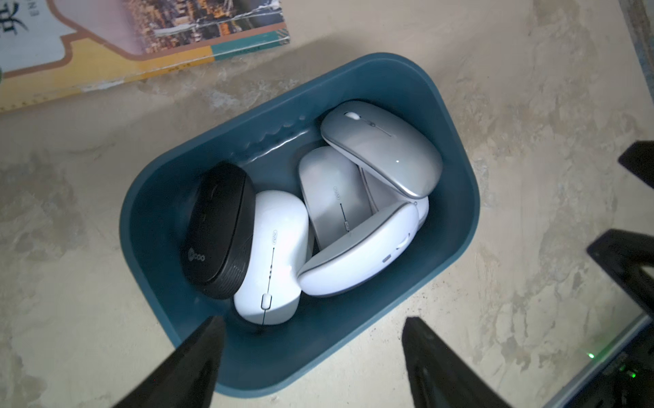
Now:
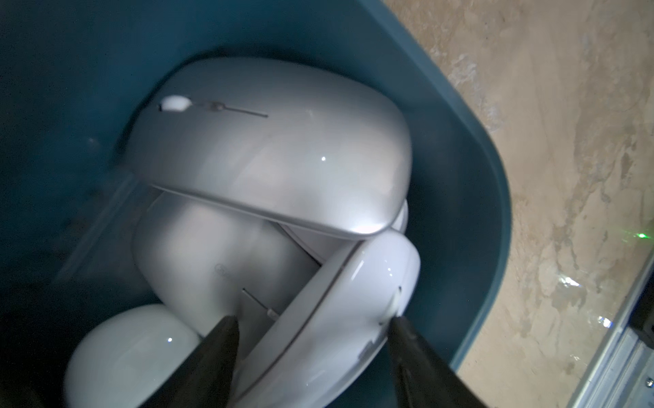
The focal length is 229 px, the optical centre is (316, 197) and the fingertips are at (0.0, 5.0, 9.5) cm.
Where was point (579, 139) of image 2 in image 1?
[544, 243]
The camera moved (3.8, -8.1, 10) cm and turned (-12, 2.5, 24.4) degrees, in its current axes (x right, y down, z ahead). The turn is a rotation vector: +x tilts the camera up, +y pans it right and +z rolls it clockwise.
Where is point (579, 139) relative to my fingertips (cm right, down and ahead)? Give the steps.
Same point in image 1: (544, 243)
Lens distortion: small
Without the rotation = (544, 243) rotated by (12, -2.5, -24.4) degrees = (519, 101)
Parallax in x = 519 − 579 = -60 px
Pixels from centre = 519 − 316 = 203 px
Depth = (focal length × move right − pixels from centre × move ahead) ÷ parallax = (229 × 3.8 − 203 × 10) ÷ (-60) = (870.2 − 2030) ÷ (-60) = -1159.8 ÷ (-60) = 19.3 cm
Right of the camera ≈ 22.2 cm
Down from the camera ≈ -4.6 cm
From the fingertips = (right, down, depth) − fingertips = (22.2, -4.6, 19.3) − (0.0, 5.0, 9.5) = (22.2, -9.6, 9.8) cm
Between the fingers? no
